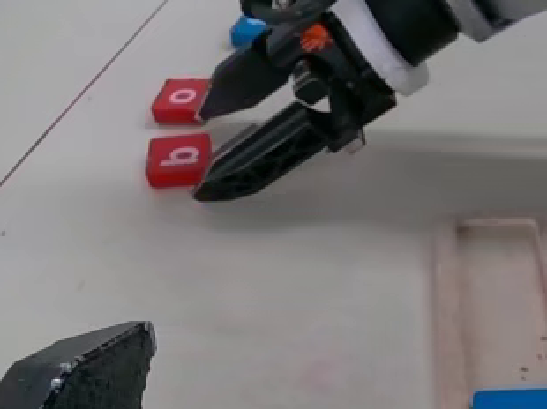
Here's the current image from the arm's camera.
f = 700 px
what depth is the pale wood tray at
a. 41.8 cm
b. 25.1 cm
b
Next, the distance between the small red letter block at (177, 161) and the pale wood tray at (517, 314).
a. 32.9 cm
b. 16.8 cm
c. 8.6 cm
b
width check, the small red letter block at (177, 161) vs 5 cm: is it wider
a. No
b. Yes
a
